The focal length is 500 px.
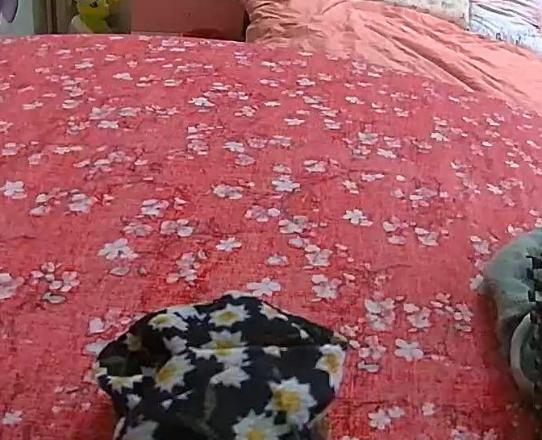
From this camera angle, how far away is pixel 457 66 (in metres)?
1.345

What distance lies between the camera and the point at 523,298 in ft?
0.539

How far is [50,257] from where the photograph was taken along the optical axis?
16.3 cm

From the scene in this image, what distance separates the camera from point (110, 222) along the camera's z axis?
0.596 ft

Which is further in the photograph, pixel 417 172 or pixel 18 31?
pixel 18 31

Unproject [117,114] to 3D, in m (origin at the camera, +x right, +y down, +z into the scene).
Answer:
(-0.079, -0.059, 0.251)

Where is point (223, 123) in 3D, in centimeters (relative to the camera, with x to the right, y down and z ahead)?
(-2.4, -5.1, 25.7)

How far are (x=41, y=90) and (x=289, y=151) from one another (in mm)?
151

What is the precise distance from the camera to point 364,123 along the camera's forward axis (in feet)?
0.948

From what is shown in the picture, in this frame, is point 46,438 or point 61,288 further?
point 61,288

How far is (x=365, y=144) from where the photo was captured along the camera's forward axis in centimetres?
26.7

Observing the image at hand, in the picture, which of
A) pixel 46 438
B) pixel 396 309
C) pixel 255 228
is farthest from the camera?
pixel 255 228

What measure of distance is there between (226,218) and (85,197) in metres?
0.058

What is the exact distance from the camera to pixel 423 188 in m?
0.245

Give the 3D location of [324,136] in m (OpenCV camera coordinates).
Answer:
(0.029, -0.045, 0.265)

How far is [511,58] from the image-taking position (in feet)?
5.319

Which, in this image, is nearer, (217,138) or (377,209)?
(377,209)

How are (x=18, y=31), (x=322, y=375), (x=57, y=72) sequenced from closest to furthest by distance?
(x=322, y=375)
(x=57, y=72)
(x=18, y=31)

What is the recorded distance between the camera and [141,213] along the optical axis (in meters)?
0.189

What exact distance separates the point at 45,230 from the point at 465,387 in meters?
0.160

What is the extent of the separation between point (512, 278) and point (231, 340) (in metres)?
0.131

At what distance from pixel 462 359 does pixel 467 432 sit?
0.097ft

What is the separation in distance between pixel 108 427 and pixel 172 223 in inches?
3.44
